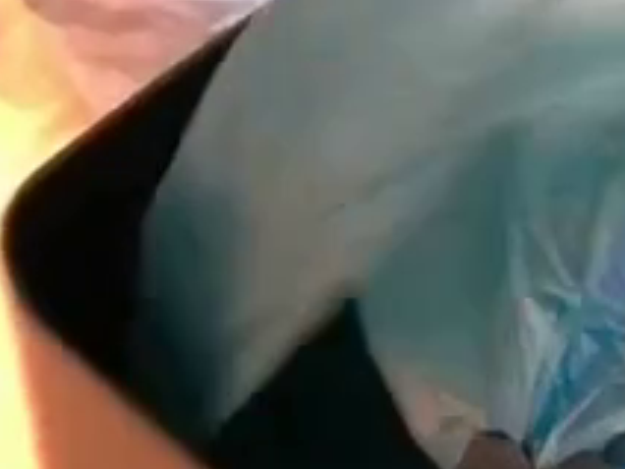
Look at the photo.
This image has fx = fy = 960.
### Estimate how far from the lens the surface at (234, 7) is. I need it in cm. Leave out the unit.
38.6

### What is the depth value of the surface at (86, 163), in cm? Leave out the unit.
20.6

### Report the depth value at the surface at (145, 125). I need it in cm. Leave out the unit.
21.7

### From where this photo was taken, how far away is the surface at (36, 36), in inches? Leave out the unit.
19.3

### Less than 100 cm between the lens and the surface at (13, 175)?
Yes.

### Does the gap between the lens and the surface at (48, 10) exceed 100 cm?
No.

